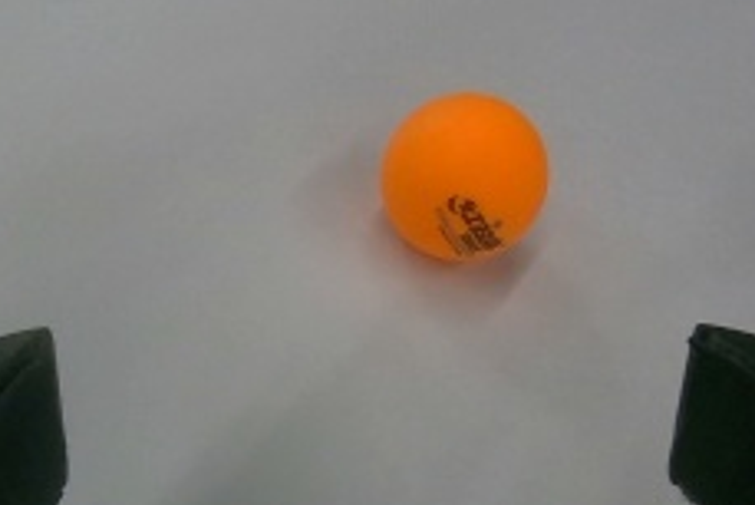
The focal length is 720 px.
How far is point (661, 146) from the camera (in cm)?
22.7
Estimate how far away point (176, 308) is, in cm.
16.6
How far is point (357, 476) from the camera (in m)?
0.149
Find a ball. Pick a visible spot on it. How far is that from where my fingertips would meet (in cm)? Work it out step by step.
Where the fingertips would meet: pixel (358, 364), depth ~ 11.4 cm
Ball: pixel (463, 173), depth ~ 15.8 cm
Ahead = object depth - fingertip depth = 15.8 - 11.4 = 4.4 cm
Right of the fingertips ~ 2.7 cm
Down from the fingertips ~ -3.9 cm
Distance = sqrt(ahead**2 + right**2 + down**2) = sqrt(4.4**2 + 2.7**2 + (-3.9)**2) = 6.5 cm
